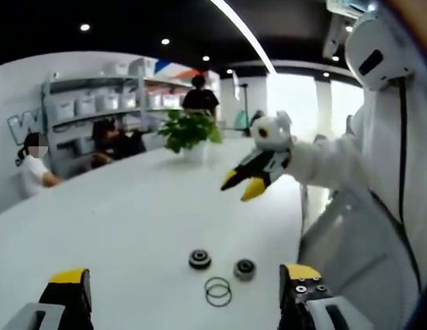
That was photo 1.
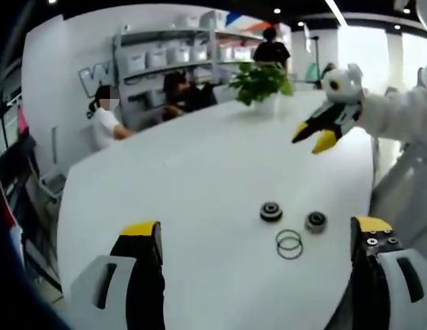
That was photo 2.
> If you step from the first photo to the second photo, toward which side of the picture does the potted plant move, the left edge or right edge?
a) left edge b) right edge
b)
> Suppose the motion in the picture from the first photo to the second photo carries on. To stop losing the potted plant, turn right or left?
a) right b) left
a)
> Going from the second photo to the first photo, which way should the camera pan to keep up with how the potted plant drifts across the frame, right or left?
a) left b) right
a)
